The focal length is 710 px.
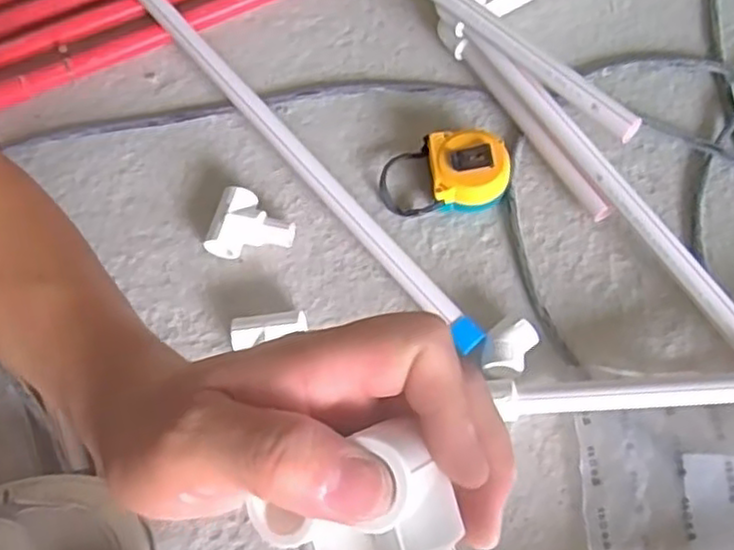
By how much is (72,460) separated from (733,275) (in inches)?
20.78

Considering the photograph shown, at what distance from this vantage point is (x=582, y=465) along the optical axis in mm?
494

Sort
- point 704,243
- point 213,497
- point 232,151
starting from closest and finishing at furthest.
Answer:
point 213,497, point 704,243, point 232,151

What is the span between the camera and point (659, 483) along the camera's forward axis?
488mm

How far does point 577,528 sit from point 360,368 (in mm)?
333

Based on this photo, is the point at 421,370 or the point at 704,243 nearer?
the point at 421,370

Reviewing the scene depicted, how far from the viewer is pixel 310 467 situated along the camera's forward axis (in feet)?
0.654

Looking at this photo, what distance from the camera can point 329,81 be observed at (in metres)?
0.650

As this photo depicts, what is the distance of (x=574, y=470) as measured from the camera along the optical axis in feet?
1.625

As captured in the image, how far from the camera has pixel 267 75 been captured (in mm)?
662

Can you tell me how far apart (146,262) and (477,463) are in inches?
16.97

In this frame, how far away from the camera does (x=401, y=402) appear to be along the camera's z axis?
22.9cm

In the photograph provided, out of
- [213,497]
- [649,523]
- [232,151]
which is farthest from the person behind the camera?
[232,151]

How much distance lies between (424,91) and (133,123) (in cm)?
26.4

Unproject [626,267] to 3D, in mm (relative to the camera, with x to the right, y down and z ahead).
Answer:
(205, -6, 558)

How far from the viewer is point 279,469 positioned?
198 mm

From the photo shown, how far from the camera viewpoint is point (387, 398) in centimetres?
22.8

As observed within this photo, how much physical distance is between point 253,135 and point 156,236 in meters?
0.125

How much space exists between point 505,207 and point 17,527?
0.421 meters

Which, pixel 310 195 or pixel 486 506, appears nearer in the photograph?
pixel 486 506

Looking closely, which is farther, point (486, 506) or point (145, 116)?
point (145, 116)

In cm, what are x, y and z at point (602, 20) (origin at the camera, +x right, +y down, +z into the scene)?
(22.1, -23.9, 66.2)

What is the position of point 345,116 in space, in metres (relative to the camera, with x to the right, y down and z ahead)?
(-0.019, -0.143, 0.635)
